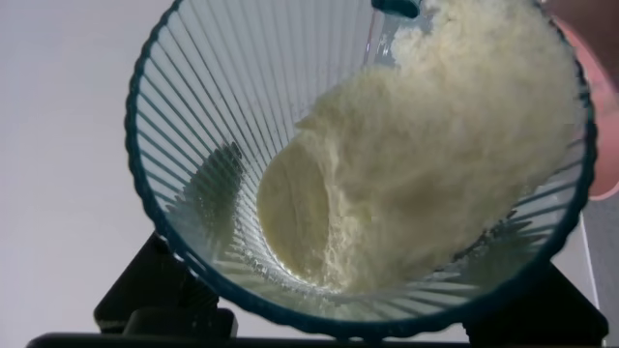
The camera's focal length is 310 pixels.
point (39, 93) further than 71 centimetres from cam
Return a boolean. false
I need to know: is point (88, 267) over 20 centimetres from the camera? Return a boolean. true
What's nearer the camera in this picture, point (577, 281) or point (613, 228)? point (613, 228)
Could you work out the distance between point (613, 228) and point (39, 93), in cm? 71.0 centimetres
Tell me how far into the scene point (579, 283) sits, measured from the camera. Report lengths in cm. 44.0 centimetres
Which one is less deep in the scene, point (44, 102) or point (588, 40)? point (588, 40)
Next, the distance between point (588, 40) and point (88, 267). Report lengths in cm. 56.2 centimetres
